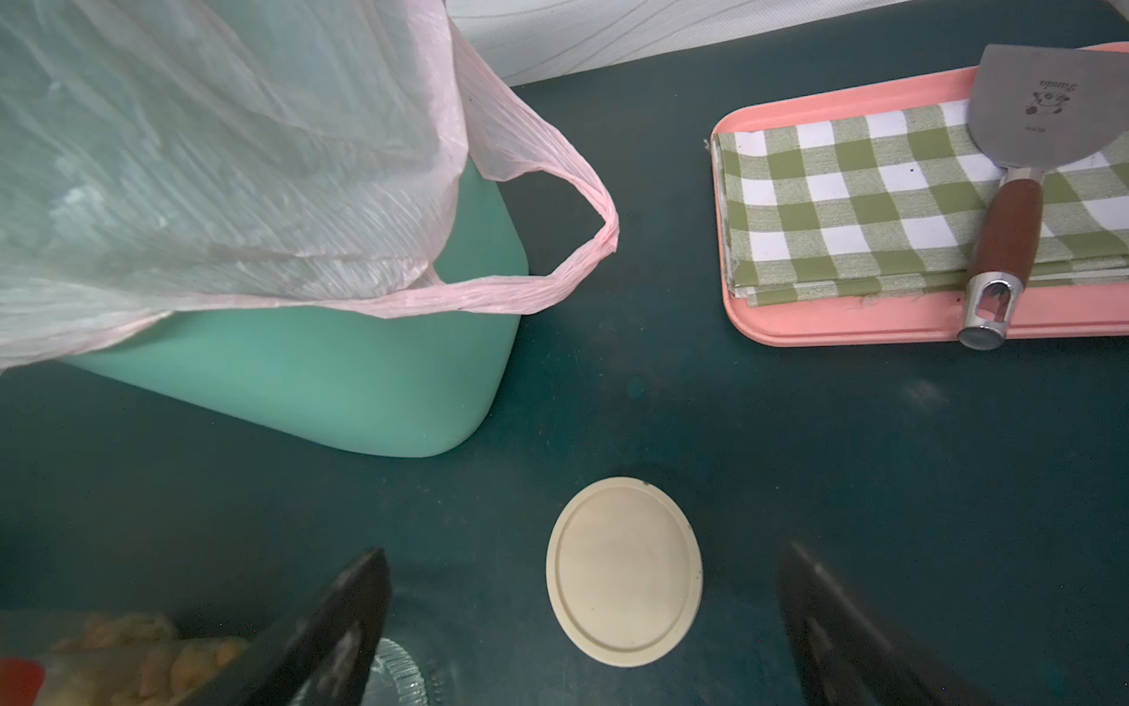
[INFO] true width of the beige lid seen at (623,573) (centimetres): 8.0
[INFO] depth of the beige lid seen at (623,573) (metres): 0.203
